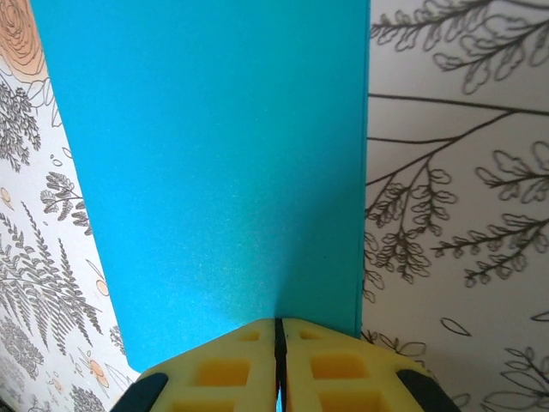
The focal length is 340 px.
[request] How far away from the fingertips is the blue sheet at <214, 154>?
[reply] 52 millimeters.
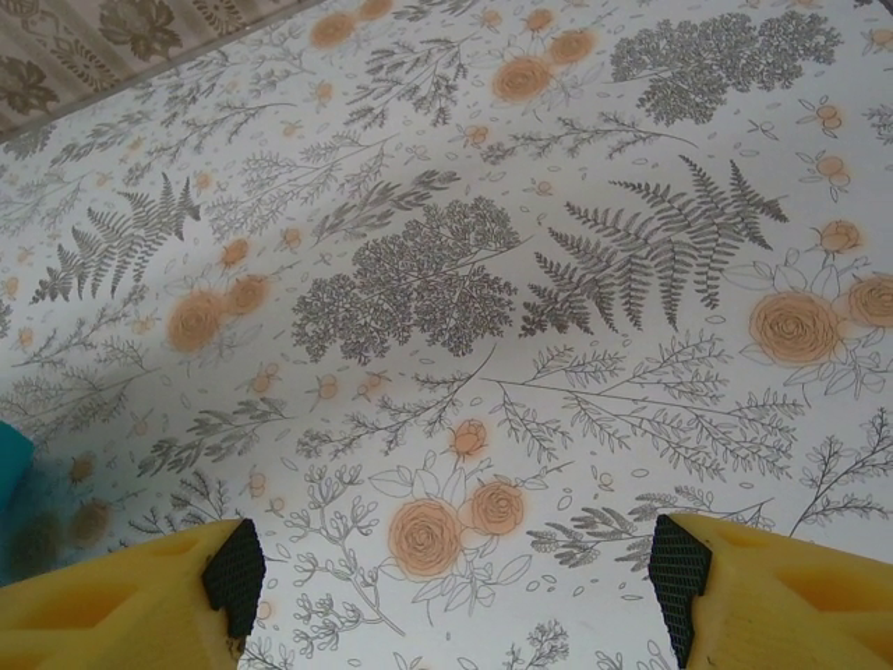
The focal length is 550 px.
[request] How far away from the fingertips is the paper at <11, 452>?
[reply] 385 millimeters.
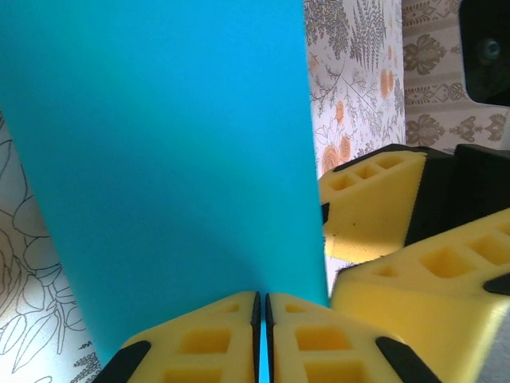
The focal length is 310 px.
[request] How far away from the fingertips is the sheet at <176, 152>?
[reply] 52 millimeters.
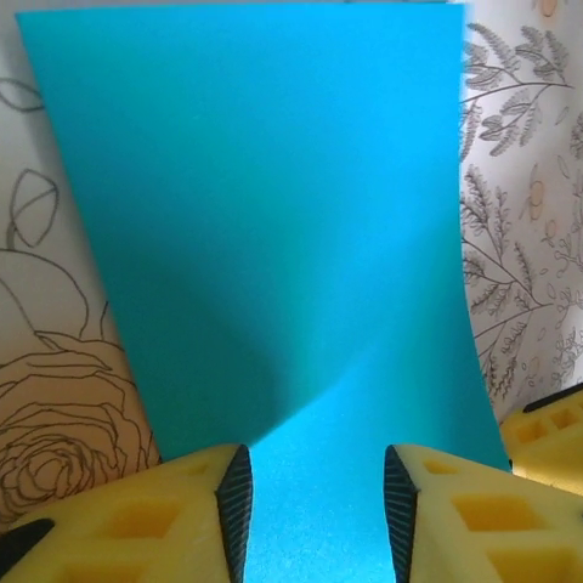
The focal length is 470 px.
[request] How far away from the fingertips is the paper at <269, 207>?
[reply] 52 millimeters.
